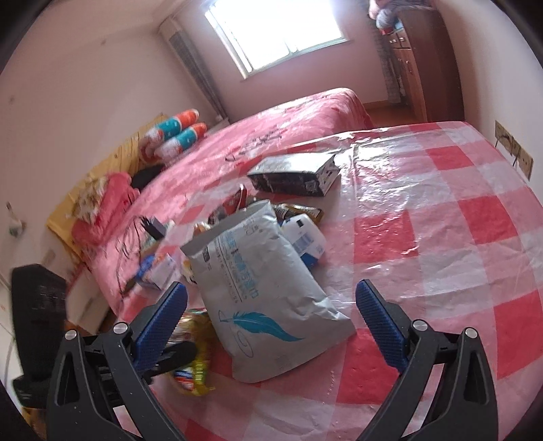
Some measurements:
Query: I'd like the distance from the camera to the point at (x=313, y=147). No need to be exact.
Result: ~35 cm.
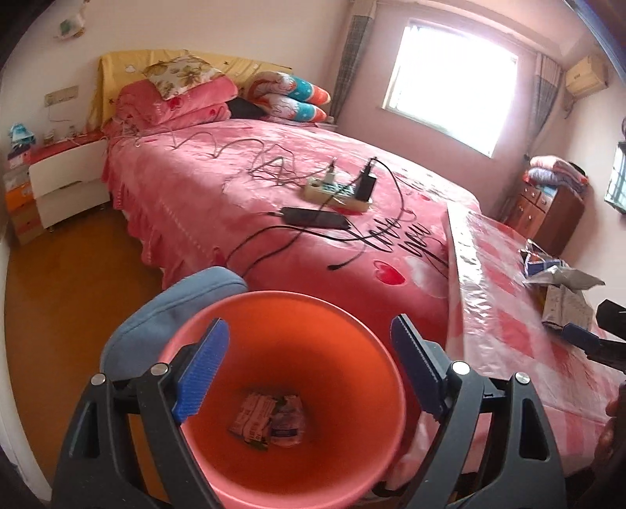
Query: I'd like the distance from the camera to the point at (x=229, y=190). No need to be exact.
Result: ~50 cm.
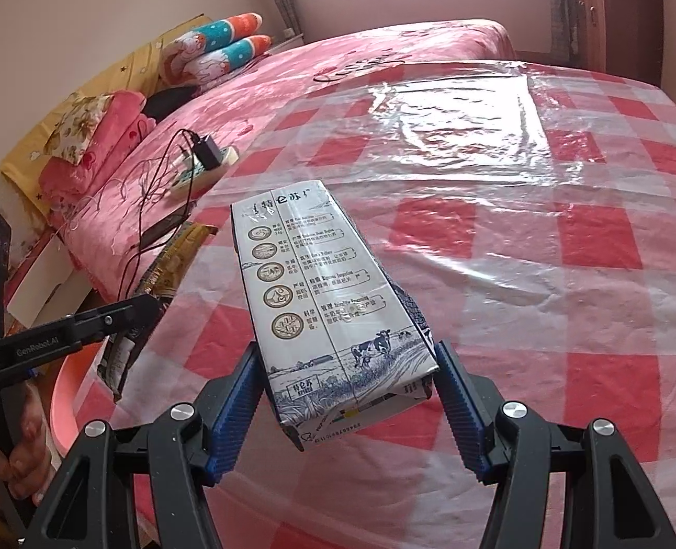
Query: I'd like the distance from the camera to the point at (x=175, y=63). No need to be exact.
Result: ~157 cm.
